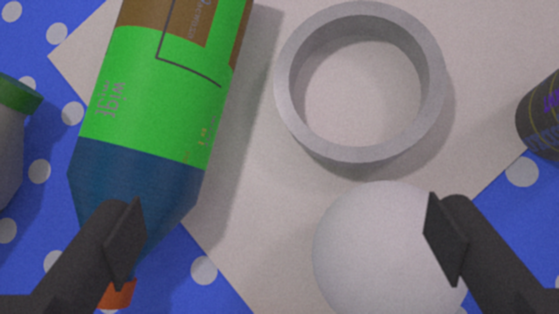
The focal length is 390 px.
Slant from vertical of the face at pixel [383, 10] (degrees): 90
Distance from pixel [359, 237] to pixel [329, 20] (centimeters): 12.8
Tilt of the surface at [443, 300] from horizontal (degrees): 39
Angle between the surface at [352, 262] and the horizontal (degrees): 27
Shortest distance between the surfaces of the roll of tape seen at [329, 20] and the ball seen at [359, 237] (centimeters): 1.3
